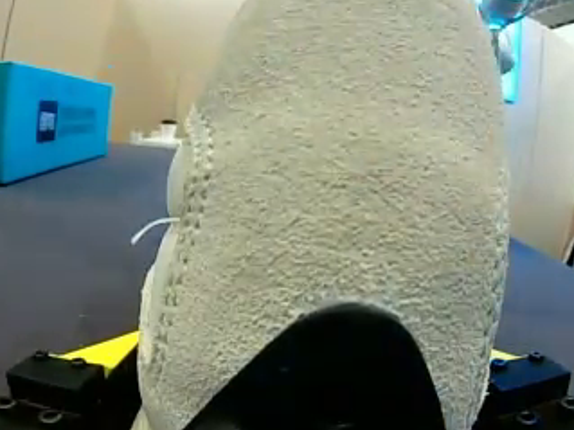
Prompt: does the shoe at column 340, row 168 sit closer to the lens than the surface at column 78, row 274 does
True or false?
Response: True

